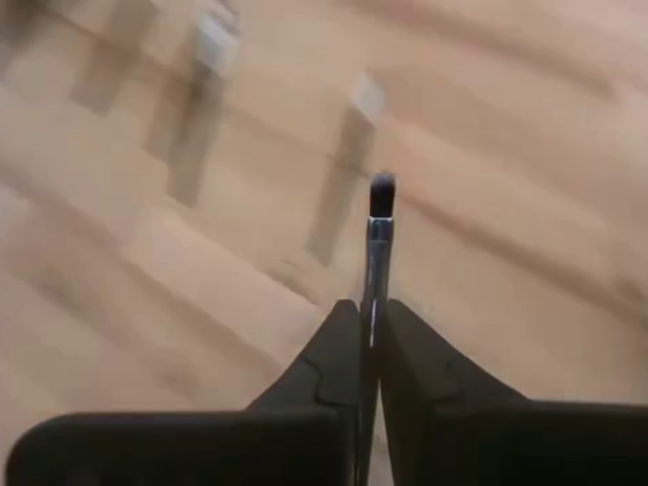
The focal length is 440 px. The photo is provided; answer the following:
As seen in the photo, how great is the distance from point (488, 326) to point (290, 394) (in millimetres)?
228

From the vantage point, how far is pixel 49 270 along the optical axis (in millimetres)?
300

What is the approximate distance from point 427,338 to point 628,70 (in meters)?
0.311

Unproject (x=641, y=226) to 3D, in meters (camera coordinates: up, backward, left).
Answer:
(0.010, -0.268, -0.196)

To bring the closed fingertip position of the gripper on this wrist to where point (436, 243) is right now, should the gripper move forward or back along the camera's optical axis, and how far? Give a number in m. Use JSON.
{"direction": "forward", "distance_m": 0.169}

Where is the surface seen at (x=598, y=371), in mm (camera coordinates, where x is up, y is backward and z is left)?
(-74, -250, -158)

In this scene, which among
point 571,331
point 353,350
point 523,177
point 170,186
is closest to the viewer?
point 353,350

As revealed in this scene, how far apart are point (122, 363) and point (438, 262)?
0.693 ft

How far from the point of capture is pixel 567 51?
0.987 ft

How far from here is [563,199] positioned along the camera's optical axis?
0.277 meters

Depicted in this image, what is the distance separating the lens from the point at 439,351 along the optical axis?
0.078 meters

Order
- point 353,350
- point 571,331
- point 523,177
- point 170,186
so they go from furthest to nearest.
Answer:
point 170,186 > point 523,177 > point 571,331 > point 353,350

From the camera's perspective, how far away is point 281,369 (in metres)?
0.269

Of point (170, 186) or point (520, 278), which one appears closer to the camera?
point (520, 278)

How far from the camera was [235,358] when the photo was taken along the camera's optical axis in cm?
27.3

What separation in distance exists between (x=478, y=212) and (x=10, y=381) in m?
0.324

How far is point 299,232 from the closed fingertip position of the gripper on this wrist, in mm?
183

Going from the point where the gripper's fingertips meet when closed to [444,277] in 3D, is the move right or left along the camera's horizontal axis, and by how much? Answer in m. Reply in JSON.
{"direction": "right", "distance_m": 0.065}

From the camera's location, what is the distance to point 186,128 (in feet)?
1.035

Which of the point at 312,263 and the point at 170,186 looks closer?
the point at 312,263

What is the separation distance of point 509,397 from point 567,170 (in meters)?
0.262

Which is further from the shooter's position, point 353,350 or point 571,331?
point 571,331

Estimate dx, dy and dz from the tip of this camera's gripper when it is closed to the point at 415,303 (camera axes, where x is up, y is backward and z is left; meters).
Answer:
(-0.018, -0.161, -0.046)

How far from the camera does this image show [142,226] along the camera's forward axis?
0.301m

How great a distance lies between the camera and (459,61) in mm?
307

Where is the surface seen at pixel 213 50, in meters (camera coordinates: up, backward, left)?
(0.145, -0.330, 0.083)

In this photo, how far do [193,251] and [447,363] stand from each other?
245mm
